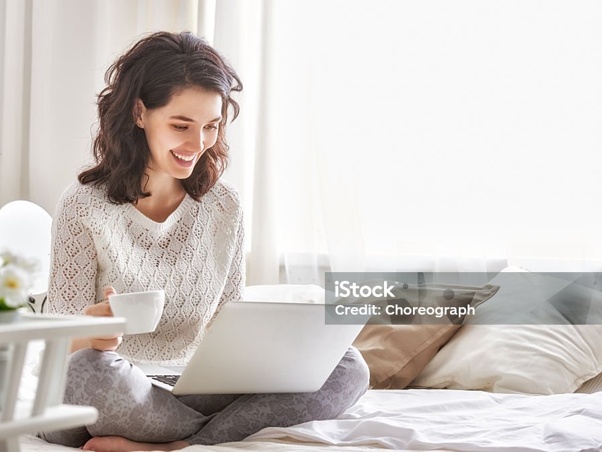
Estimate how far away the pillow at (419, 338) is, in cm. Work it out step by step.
Edge pixels: (468, 286), (372, 388)
Real size ≈ 24.5 cm
Size in the image = √((468 − 372)² + (388 − 286)²) = 140 px
Focal length ≈ 1920 px
Distance = focal length × real size / size in the image = 1920 × 24.5 / 140 = 336.0 cm
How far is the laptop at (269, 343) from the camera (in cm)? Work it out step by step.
Edge pixels: (151, 380), (362, 324)
Real size ≈ 30.4 cm
Size in the image = √((362 − 151)² + (380 − 324)²) = 218 px
Distance = focal length × real size / size in the image = 1920 × 30.4 / 218 = 267.7 cm
